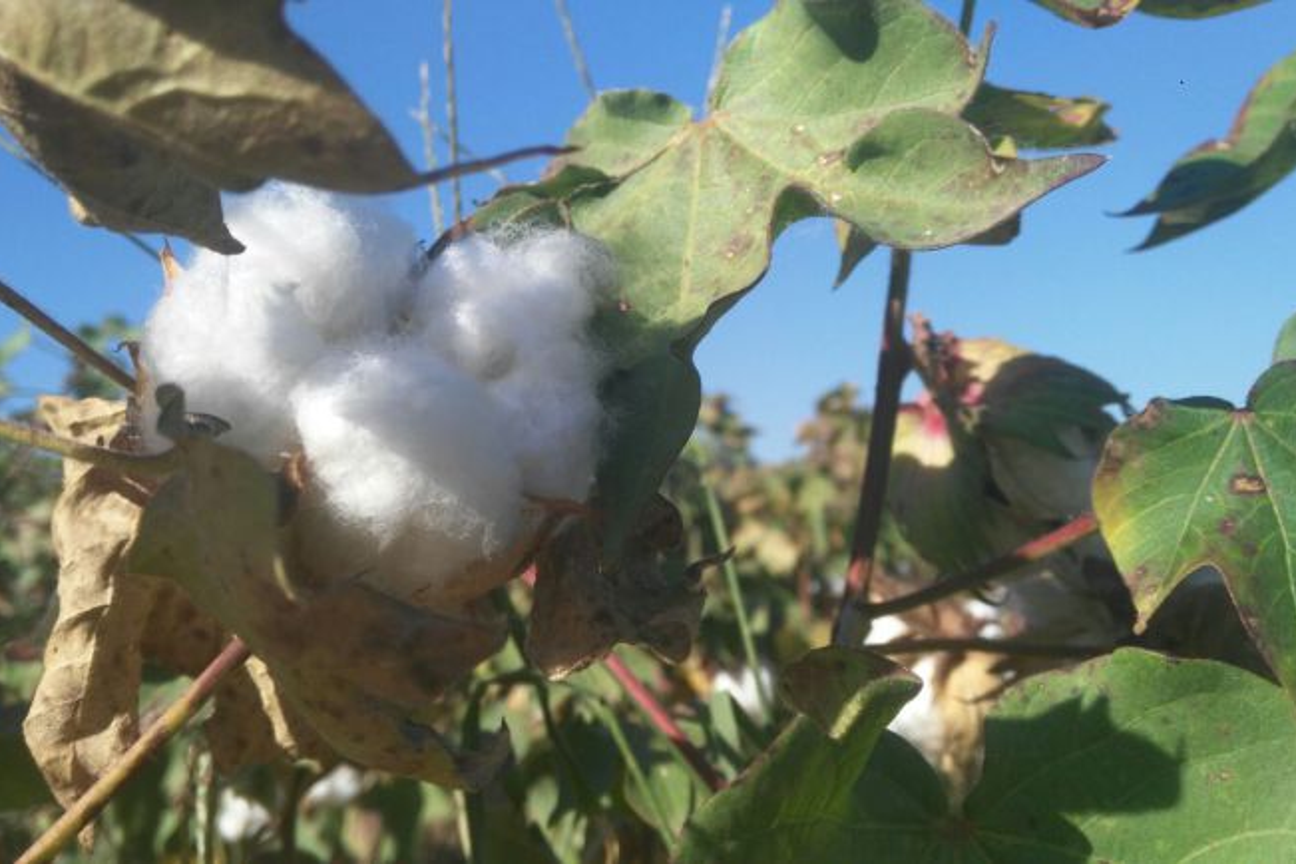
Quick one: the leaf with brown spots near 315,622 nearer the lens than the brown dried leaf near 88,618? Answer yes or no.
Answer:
Yes
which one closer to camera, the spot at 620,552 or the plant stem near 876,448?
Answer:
The spot at 620,552
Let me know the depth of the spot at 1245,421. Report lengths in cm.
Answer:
36.4 centimeters
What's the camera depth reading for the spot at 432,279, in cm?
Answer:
32.8 centimeters
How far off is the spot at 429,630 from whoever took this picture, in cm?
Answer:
27.9 centimeters
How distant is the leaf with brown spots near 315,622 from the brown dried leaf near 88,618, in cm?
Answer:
7.4 centimeters
